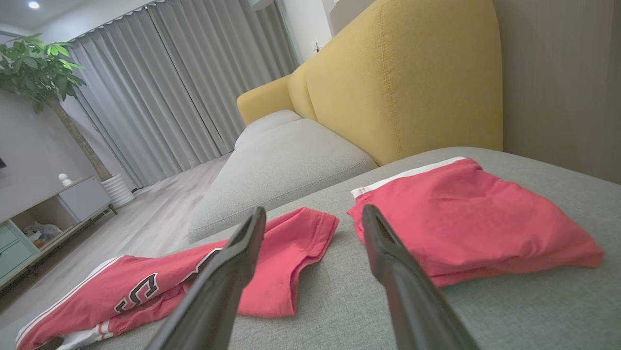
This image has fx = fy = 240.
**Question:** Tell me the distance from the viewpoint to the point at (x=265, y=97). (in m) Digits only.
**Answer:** 2.60

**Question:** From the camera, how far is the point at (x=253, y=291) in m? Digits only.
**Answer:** 0.24

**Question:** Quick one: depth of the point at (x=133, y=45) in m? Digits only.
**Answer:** 2.89

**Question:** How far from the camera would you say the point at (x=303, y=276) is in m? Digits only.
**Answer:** 0.26

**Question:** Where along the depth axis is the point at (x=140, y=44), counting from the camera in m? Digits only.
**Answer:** 2.90

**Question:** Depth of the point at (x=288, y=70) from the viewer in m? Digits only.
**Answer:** 3.29

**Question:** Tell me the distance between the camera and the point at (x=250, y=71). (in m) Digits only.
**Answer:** 3.22

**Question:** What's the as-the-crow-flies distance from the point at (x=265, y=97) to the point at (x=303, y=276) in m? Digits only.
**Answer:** 2.66

